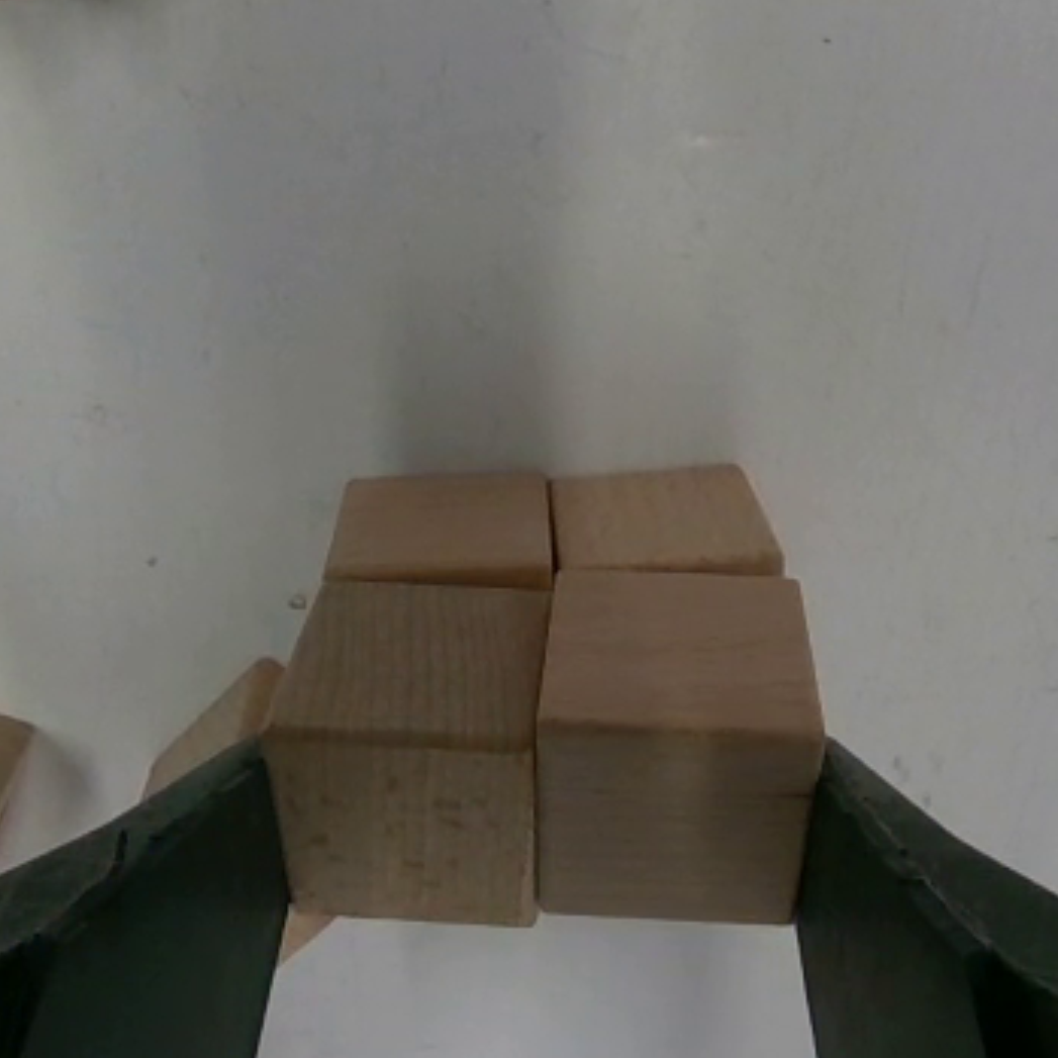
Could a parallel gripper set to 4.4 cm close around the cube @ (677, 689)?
Yes
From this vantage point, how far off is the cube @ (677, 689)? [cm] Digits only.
13.2
